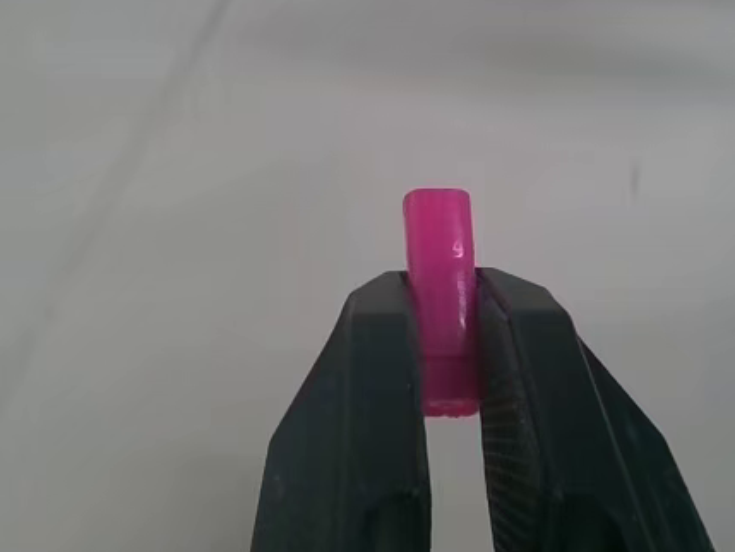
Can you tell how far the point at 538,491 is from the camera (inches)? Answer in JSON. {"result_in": 2.4}
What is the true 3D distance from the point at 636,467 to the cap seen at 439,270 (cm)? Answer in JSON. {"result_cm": 3.7}
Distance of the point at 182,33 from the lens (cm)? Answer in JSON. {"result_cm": 22.7}
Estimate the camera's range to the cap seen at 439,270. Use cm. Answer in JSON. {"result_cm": 9.1}
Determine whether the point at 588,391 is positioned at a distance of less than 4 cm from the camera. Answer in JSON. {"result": false}
